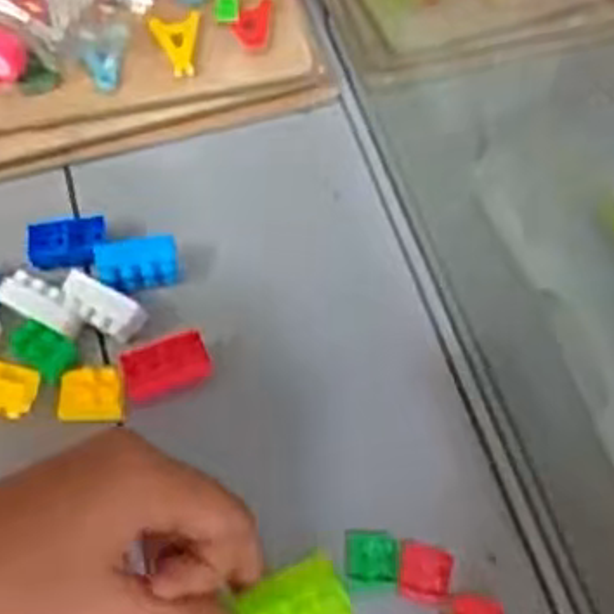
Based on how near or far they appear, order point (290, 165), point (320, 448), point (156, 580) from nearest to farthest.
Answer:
point (156, 580), point (320, 448), point (290, 165)

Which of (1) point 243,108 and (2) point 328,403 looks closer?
(2) point 328,403

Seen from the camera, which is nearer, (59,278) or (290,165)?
(59,278)

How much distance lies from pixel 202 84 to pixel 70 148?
8.0 cm

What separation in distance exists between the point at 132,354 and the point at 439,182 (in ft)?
0.617

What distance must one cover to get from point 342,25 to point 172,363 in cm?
23.1

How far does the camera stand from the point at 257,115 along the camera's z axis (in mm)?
594

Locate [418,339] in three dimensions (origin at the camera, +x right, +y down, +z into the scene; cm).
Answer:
(5.5, 1.6, 53.9)

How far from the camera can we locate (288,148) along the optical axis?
59.0 centimetres

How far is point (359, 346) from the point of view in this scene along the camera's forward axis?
53.9cm

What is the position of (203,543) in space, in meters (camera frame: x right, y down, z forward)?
(-0.032, 0.073, 0.339)

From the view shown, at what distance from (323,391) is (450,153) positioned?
146mm

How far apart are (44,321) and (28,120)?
0.421 feet

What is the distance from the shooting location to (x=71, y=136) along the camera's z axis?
57.6 centimetres

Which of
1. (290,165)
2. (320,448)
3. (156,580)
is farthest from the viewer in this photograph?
(290,165)

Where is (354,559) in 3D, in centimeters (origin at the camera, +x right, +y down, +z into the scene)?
(2.0, 10.6, 46.4)

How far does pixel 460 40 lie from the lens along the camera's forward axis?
1.963 feet

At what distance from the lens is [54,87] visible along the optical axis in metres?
0.575

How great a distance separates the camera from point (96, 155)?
1.909 feet

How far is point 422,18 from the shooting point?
1.988ft

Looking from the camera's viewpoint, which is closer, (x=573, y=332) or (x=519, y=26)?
(x=573, y=332)

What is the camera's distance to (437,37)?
60.2 centimetres

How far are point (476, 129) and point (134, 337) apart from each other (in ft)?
0.683
